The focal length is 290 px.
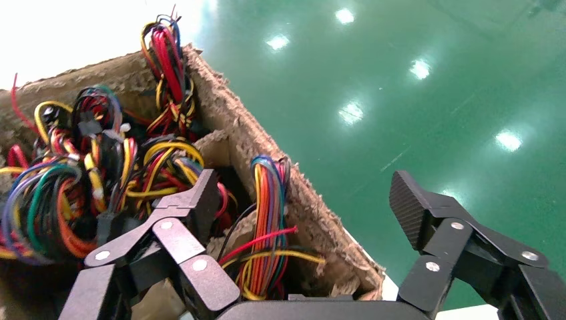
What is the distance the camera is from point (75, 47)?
0.559 meters

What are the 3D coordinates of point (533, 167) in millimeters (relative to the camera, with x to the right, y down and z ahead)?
(1303, 19, 1510)

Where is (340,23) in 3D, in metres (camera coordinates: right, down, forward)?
(0.371, -0.941, 1.949)

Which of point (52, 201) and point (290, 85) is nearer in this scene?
point (52, 201)

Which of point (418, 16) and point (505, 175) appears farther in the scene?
point (418, 16)

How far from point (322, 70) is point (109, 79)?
5.218ft

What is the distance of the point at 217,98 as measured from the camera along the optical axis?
0.760 feet

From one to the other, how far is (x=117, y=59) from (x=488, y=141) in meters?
1.828

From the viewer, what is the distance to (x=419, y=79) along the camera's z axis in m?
1.753

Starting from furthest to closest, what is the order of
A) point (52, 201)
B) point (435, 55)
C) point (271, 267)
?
point (435, 55), point (271, 267), point (52, 201)

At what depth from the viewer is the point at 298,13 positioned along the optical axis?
1.959m

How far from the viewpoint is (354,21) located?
197.7 cm

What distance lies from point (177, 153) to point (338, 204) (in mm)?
1130

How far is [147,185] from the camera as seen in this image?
0.571ft

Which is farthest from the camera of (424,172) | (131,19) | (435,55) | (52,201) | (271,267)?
(435,55)

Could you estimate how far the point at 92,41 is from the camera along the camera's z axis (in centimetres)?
57.8

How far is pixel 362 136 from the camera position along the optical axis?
1.477 meters

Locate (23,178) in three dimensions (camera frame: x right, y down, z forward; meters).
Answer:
(-0.120, 0.007, 0.132)

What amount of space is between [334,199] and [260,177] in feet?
3.745

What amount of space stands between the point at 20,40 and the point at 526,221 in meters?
1.888

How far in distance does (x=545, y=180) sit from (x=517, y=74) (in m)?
0.805

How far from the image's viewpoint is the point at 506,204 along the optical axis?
137.8 cm

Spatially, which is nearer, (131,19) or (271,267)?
(271,267)
